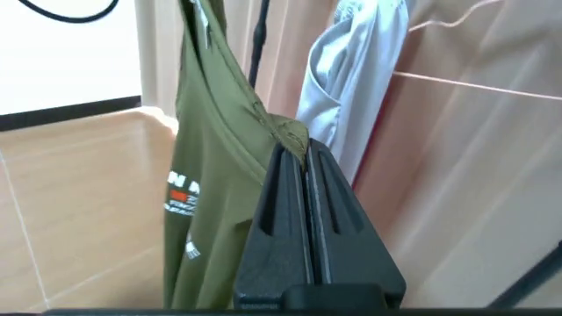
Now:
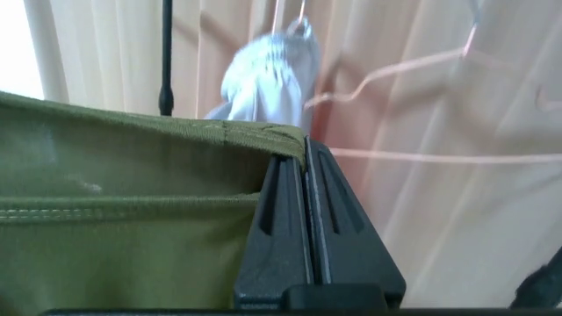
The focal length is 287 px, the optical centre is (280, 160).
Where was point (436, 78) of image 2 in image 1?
[547, 15]
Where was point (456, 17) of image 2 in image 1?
out of view
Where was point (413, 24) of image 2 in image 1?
out of view
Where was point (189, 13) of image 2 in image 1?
out of view
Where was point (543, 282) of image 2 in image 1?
out of view
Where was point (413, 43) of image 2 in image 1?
out of view
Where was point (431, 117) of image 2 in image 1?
[529, 56]
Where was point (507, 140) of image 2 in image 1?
out of view
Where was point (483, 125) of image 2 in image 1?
out of view
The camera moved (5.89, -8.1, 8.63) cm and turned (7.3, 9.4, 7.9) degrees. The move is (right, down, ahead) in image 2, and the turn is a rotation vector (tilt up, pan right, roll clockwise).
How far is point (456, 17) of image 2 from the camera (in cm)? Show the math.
Match in image 1: out of view, so can't triangulate
Depth ≈ 36.4 cm
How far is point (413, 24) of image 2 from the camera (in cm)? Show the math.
Match in image 1: out of view, so can't triangulate
Depth ≈ 38.9 cm
